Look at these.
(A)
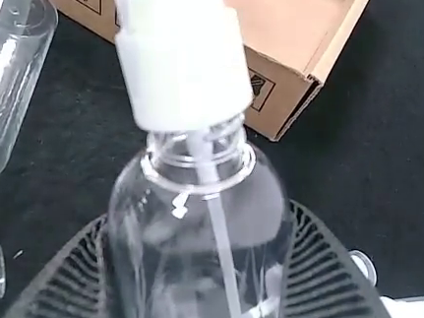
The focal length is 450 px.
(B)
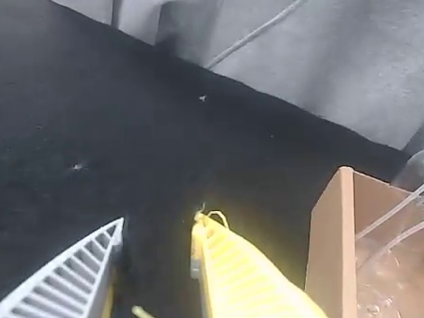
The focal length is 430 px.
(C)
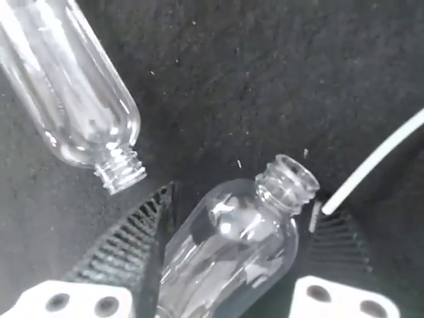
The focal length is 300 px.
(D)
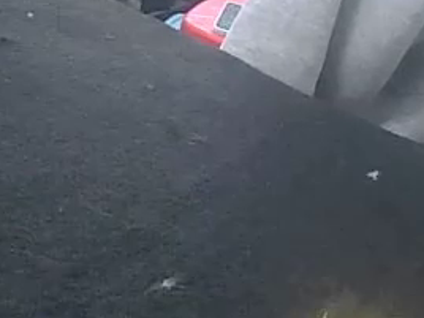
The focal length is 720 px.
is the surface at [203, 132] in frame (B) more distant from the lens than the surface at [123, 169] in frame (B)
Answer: Yep.
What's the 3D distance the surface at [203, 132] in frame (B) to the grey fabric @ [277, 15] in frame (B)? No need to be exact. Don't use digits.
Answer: Fourteen centimetres.
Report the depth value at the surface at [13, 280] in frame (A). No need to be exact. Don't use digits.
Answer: Seventeen centimetres.
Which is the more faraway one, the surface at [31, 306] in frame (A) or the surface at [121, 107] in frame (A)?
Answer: The surface at [121, 107] in frame (A).
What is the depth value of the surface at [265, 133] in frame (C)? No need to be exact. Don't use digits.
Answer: Thirteen centimetres.
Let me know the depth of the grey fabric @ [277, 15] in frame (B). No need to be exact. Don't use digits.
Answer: Forty-three centimetres.
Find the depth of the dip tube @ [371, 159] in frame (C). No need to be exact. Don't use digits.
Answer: Eleven centimetres.
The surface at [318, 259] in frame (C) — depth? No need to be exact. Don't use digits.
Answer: Nine centimetres.
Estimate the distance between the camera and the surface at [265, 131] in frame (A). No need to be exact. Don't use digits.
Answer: Twenty-three centimetres.
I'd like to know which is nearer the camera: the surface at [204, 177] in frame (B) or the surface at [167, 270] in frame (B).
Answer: The surface at [167, 270] in frame (B).
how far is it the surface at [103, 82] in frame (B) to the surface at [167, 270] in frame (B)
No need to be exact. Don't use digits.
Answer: Twenty-two centimetres.
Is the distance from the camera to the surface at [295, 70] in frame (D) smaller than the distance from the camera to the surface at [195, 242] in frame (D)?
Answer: Nope.
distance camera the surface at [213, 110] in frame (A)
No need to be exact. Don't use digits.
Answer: Nine centimetres.
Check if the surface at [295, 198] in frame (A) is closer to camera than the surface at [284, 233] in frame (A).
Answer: Nope.
